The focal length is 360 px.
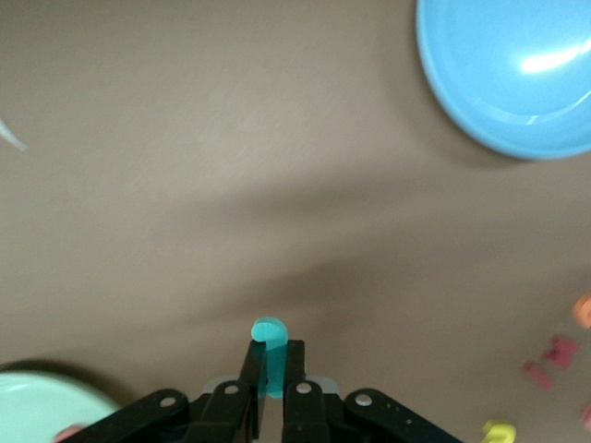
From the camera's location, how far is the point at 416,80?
0.271 m

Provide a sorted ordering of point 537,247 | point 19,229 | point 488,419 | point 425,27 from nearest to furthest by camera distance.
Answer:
point 425,27
point 19,229
point 537,247
point 488,419

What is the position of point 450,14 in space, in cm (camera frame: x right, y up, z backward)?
(11.0, 15.4, -25.8)

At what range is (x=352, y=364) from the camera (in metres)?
0.306

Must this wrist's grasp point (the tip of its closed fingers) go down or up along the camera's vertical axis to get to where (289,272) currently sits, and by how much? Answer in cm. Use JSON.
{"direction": "up", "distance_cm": 2.4}

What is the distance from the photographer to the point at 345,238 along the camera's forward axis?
0.288 m

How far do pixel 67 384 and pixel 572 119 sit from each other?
1.435 feet

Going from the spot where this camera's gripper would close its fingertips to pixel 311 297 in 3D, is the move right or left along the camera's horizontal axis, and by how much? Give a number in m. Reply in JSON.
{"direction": "right", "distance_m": 0.021}

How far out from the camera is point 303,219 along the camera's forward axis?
28.4cm

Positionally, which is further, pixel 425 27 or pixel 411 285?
pixel 411 285

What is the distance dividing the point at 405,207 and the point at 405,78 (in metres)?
0.098

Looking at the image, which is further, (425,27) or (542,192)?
(542,192)

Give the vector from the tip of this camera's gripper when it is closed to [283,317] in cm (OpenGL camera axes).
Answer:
(-0.2, -1.4, -13.2)

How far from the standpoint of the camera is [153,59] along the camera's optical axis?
0.258m

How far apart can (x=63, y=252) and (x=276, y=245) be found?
166 mm

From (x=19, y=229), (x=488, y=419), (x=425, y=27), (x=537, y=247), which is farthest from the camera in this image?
(x=488, y=419)

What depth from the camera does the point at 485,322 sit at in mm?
307

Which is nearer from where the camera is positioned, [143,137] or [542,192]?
[143,137]

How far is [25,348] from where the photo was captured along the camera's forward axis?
287 millimetres

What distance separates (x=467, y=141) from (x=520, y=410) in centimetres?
24.8

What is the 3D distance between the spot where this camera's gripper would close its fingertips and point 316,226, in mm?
138

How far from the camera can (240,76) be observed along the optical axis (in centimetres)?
26.3

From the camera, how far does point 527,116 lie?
0.277 m

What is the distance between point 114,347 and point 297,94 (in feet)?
0.820

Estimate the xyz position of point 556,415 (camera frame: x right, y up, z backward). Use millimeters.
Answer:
(237, -175, -326)

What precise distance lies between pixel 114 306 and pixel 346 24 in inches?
11.14

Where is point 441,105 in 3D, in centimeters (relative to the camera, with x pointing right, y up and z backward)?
(11.1, 9.3, -27.6)
